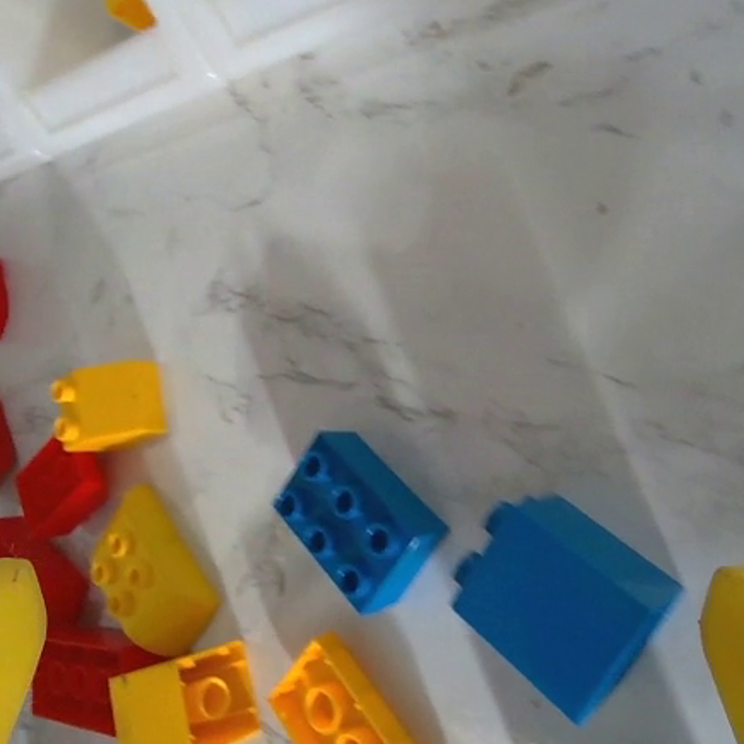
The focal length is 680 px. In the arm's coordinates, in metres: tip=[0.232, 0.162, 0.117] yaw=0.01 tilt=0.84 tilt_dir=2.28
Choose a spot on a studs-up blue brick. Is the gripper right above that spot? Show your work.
Studs-up blue brick: at (558, 594)
Where the gripper would land: (567, 545)
Gap right in the image: about -0.002 m
Gap up in the image: about -0.010 m
Image right, in the arm's axes = (cos(yaw), sin(yaw)) = (cos(0.01), sin(0.01)) = (1.000, 0.010)
Image up, in the arm's axes = (-sin(yaw), cos(yaw)) = (-0.010, 1.000)
Move = gap right * image right + gap up * image up = -0.002 * (1.000, 0.010) + (-0.010) * (-0.010, 1.000) = (-0.002, -0.010) m
New position = tip + move = (0.232, 0.162) + (-0.002, -0.010) = (0.230, 0.152) m
Length of the move = sqrt((-0.002)^2 + (-0.010)^2) = 0.010 m
Lined up (within 0.02 m)? 0.010 < 0.02, so yes
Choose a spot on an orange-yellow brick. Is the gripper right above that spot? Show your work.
Orange-yellow brick: at (325, 702)
Where the gripper would land: (567, 545)
Gap right in the image: about -0.090 m
Gap up in the image: about -0.056 m
Image right, in the arm's axes = (cos(yaw), sin(yaw)) = (cos(0.01), sin(0.01)) = (1.000, 0.010)
Image up, in the arm's axes = (-sin(yaw), cos(yaw)) = (-0.010, 1.000)
Move = gap right * image right + gap up * image up = -0.090 * (1.000, 0.010) + (-0.056) * (-0.010, 1.000) = (-0.089, -0.057) m
New position = tip + move = (0.232, 0.162) + (-0.089, -0.057) = (0.143, 0.105) m
Length of the move = sqrt((-0.089)^2 + (-0.057)^2) = 0.106 m
Lined up (within 0.02 m)? 0.106 >= 0.02, so no
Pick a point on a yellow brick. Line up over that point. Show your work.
Yellow brick: at (161, 599)
Where the gripper would land: (567, 545)
Gap right in the image: about -0.160 m
Gap up in the image: about -0.031 m
Image right, in the arm's axes = (cos(yaw), sin(yaw)) = (cos(0.01), sin(0.01)) = (1.000, 0.010)
Image up, in the arm's axes = (-sin(yaw), cos(yaw)) = (-0.010, 1.000)
Move = gap right * image right + gap up * image up = -0.160 * (1.000, 0.010) + (-0.031) * (-0.010, 1.000) = (-0.160, -0.033) m
New position = tip + move = (0.232, 0.162) + (-0.160, -0.033) = (0.072, 0.129) m
Length of the move = sqrt((-0.160)^2 + (-0.033)^2) = 0.163 m
Lined up before the move (within 0.02 m)? 0.163 >= 0.02, so no
